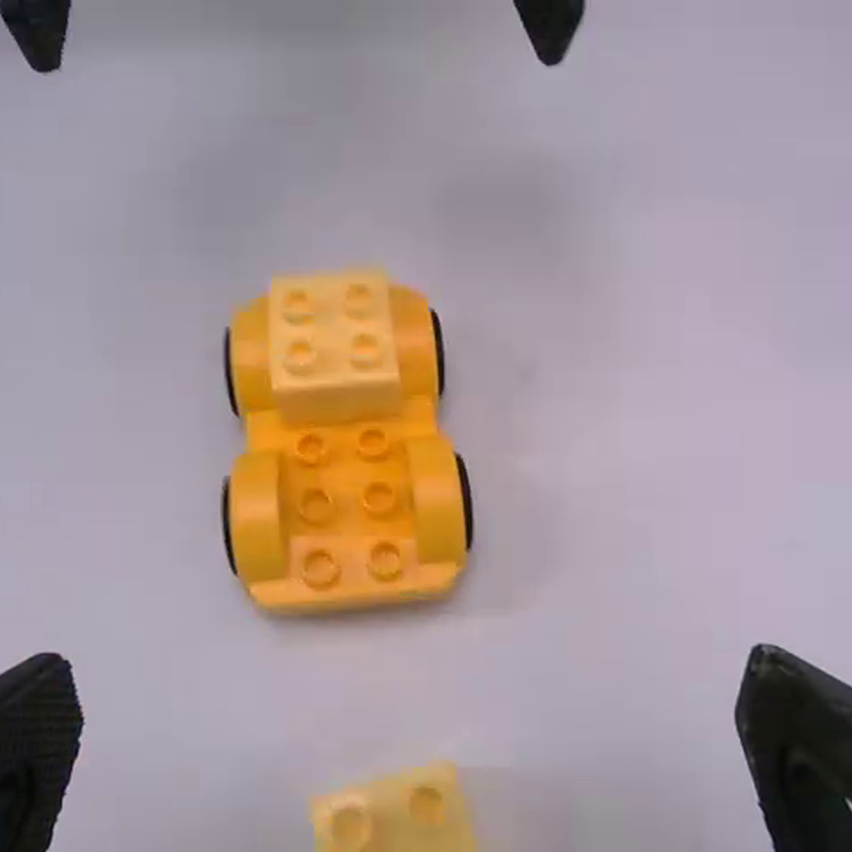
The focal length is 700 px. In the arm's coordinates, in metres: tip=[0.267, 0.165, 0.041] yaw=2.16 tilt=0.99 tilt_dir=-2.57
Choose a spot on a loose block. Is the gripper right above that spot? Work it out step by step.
Loose block: at (394, 813)
Going straight down, the gripper lands at: (399, 757)
Offset right in the image ≈ -0.001 m
Offset up in the image ≈ -0.012 m
Image right, in the arm's axes = (cos(yaw), sin(yaw)) = (cos(2.16), sin(2.16)) = (-0.556, 0.831)
Image up, in the arm's axes = (-sin(yaw), cos(yaw)) = (-0.831, -0.556)
Move = offset right × image right + offset up × image up = -0.001 × (-0.556, 0.831) + (-0.012) × (-0.831, -0.556) = (0.011, 0.006) m
New position = tip + move = (0.267, 0.165) + (0.011, 0.006) = (0.278, 0.171) m
Length of the move = √(0.011² + 0.006²) = 0.013 m
Lined up (within 0.02 m)? 0.013 < 0.02, so yes
